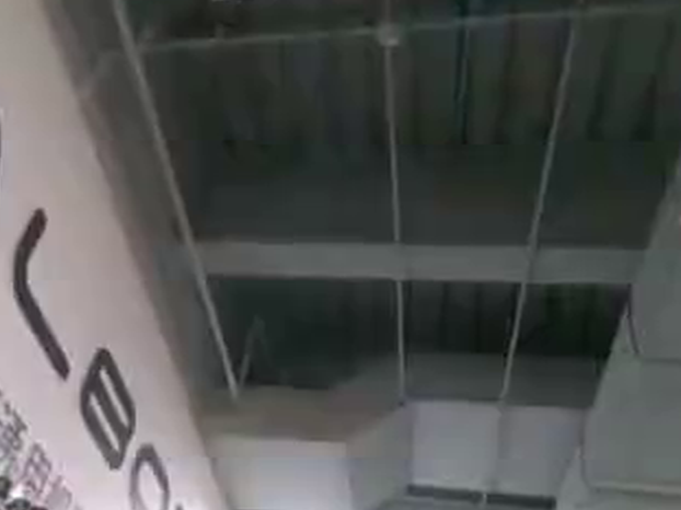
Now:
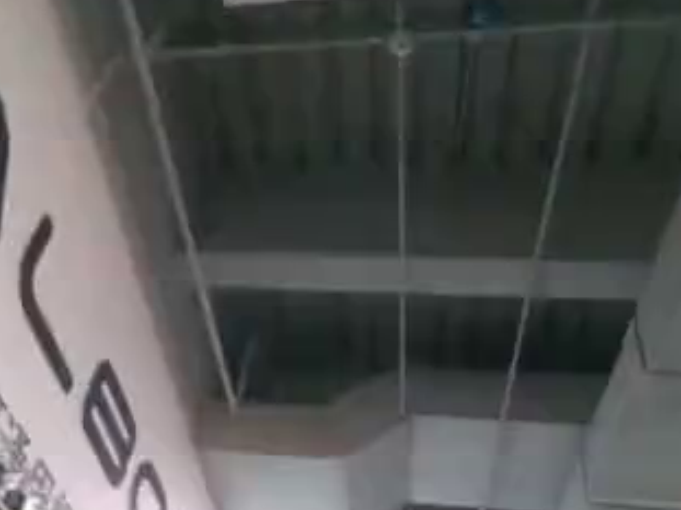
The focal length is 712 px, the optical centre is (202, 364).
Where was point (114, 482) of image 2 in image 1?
[114, 466]
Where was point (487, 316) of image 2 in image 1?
[489, 300]
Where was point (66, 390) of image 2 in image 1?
[63, 377]
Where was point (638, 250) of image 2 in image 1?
[635, 235]
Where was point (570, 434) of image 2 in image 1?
[570, 419]
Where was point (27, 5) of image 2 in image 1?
[16, 4]
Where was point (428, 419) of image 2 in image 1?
[428, 403]
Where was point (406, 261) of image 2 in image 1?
[401, 248]
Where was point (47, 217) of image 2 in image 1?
[40, 211]
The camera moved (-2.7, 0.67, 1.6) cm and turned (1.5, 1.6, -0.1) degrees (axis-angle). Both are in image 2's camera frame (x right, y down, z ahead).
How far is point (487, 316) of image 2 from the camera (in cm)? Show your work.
Match in image 1: (489, 300)
Lens distortion: small
With the camera's turn undone = (489, 300) rotated by (-1.5, -1.6, 0.1) degrees = (466, 320)
Disparity in x = 466 − 487 = -21 px
Pixels from centre = 466 − 202 = 264 px
Depth = (focal length × move right − pixels from centre × move ahead) ÷ disparity = (712 × (-2.7) − 264 × 1.6) ÷ (-21) = (-1922.4 − 422.4) ÷ (-21) = -2344.8 ÷ (-21) = 111.7 cm
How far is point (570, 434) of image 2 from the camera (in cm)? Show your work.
Match in image 1: (570, 419)
Lens distortion: small
With the camera's turn undone = (570, 419) rotated by (-1.5, -1.6, 0.1) degrees = (546, 438)
Disparity in x = 546 − 570 = -24 px
Pixels from centre = 546 − 202 = 344 px
Depth = (focal length × move right − pixels from centre × move ahead) ÷ disparity = (712 × (-2.7) − 344 × 1.6) ÷ (-24) = (-1922.4 − 550.4) ÷ (-24) = -2472.8 ÷ (-24) = 103.0 cm
